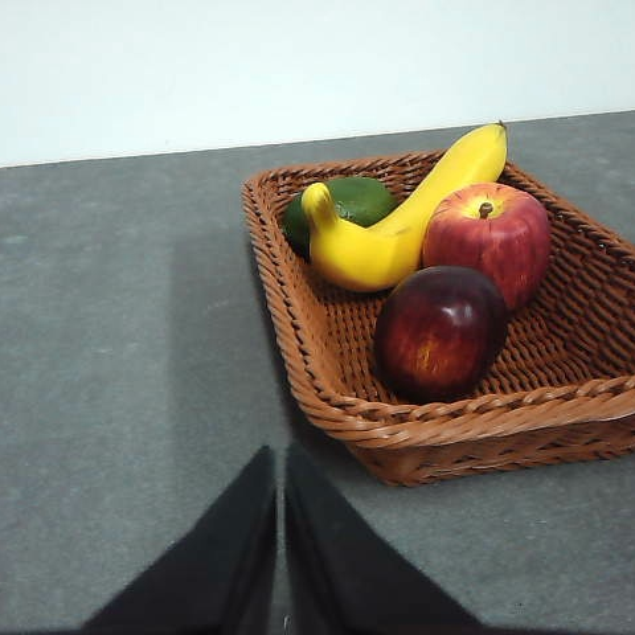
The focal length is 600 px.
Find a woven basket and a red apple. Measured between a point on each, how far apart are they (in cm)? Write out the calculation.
Woven basket: at (622, 300), depth: about 30.5 cm
Red apple: at (490, 228), depth: about 32.1 cm
Offset across the image: about 7.3 cm
Depth offset = 32.1 - 30.5 = 1.6 cm
Straight-line distance = sqrt(offset across the image^2 + depth offset^2) = sqrt(7.3^2 + 1.6^2) = 7.5 cm
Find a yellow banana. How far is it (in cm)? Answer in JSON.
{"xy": [360, 258], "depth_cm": 34.5}
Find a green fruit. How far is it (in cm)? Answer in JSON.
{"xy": [364, 199], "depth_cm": 40.4}
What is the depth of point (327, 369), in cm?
26.5
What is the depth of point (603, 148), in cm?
63.7
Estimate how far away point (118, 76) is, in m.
0.64
